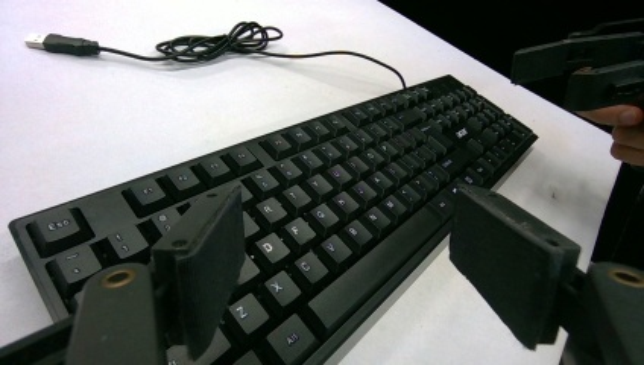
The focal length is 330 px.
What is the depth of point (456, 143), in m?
0.298
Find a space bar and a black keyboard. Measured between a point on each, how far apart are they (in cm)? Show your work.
Space bar: pixel (350, 291), depth ≈ 16.3 cm
Black keyboard: pixel (350, 178), depth ≈ 21.5 cm
Offset in the image plane ≈ 5.6 cm
Depth offset = 21.5 − 16.3 = 5.2 cm
Total distance = √(offset in the image plane² + depth offset²) = √(5.6² + 5.2²) = 7.6 cm
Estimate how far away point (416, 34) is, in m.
0.559
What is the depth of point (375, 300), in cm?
16.7
